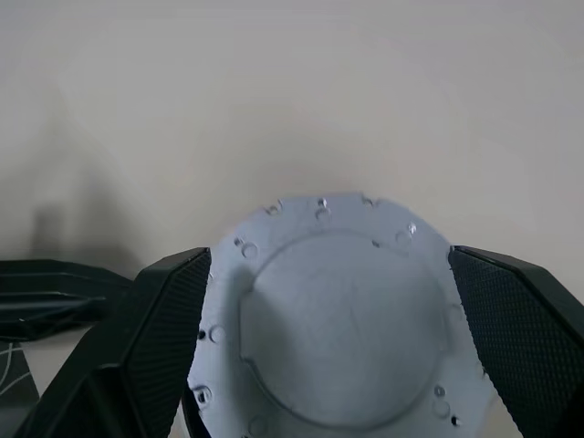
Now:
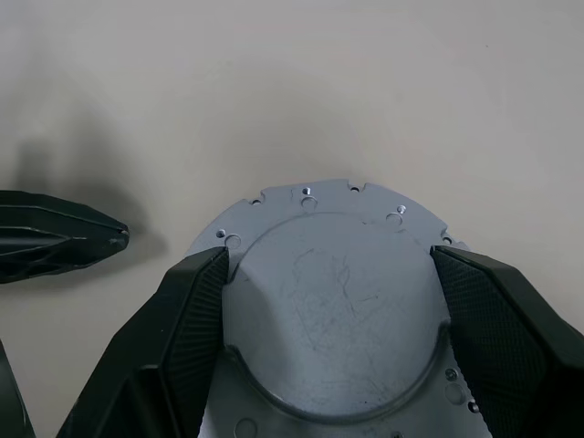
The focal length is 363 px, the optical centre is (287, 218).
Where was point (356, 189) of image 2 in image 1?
moved
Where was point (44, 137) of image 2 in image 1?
[56, 202]
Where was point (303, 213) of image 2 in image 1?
moved
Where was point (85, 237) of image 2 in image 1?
[102, 297]
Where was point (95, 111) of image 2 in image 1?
[100, 175]
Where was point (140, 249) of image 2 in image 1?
hidden
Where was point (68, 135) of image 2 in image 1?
[78, 199]
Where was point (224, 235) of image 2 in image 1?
moved
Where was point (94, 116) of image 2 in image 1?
[100, 179]
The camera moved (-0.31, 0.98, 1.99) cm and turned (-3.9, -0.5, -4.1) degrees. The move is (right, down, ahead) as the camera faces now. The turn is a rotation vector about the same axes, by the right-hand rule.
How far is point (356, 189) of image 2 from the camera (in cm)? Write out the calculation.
Same point in image 1: it moved, so can't triangulate
Estimated depth: about 11.0 cm
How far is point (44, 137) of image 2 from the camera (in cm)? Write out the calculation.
Same point in image 1: (56, 202)
Lens distortion: small
With the camera's turn undone = (56, 202) rotated by (3.9, 0.5, 4.1) degrees = (61, 161)
Shift in y = 161 - 137 = 24 px
Pixels from centre = 161 - 218 = -57 px
Depth = (focal length * move down - pixels from centre * move ahead) / shift = (363 * 0.98 - (-57) * 1.99) / 24 = (355.74 - (-113.43)) / 24 = 469.17 / 24 = 19.5 cm
